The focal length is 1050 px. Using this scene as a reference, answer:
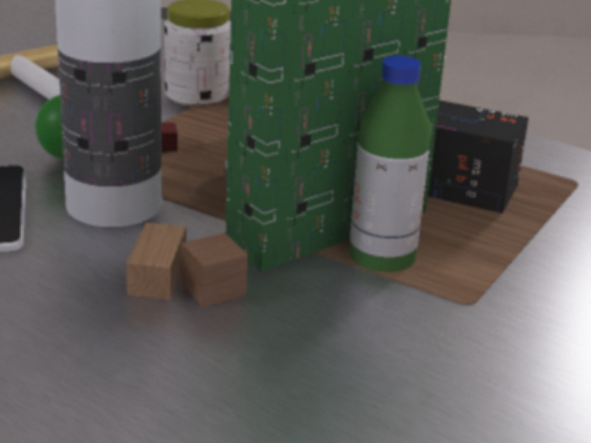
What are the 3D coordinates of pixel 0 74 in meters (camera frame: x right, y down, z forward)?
(-0.345, -0.172, 1.218)

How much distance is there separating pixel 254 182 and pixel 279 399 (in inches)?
7.65

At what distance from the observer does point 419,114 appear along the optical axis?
0.838 m

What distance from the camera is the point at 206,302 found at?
0.832 m

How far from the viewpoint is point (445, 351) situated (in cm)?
79.7

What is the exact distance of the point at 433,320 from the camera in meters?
0.833

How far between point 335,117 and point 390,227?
0.331 ft

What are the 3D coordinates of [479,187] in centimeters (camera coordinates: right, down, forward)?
(17.2, -3.2, 99.1)

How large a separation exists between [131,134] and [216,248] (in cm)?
13.8

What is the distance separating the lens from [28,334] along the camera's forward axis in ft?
2.586

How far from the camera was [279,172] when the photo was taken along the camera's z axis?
84.5 centimetres

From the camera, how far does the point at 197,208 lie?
3.193 ft

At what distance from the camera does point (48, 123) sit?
1008 mm

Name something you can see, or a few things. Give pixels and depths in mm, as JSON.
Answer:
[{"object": "bottle", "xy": [390, 171], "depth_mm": 845}, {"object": "cube", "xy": [214, 268], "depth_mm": 821}, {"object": "block", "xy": [156, 261], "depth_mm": 830}, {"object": "box", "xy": [476, 156], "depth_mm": 978}]

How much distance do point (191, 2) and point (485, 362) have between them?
0.582 metres
